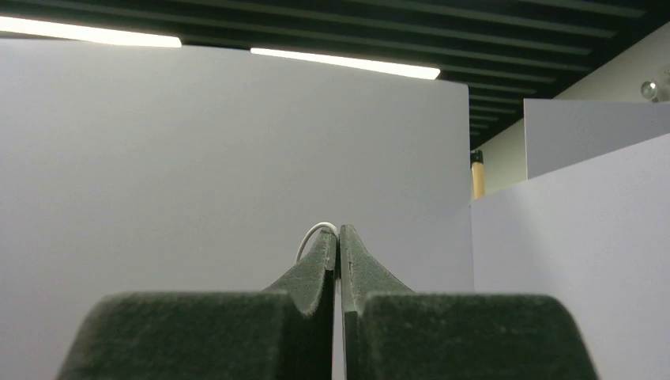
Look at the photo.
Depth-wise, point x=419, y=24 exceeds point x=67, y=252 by 1313 millimeters.
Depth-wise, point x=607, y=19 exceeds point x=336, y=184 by 1363 millimeters.
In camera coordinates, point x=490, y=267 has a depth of 686 millimeters.
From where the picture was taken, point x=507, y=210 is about 646 millimeters away.
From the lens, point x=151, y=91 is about 661 millimeters away.
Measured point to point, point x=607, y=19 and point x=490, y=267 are 2261 millimeters apart.
